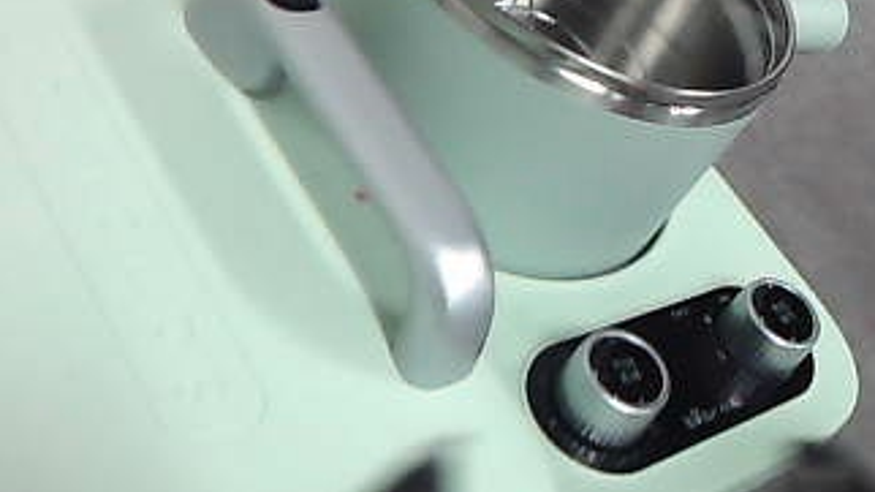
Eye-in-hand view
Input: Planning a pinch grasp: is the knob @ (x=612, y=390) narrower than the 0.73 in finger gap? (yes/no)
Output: No.
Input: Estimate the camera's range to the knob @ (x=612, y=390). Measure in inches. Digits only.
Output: 15.2
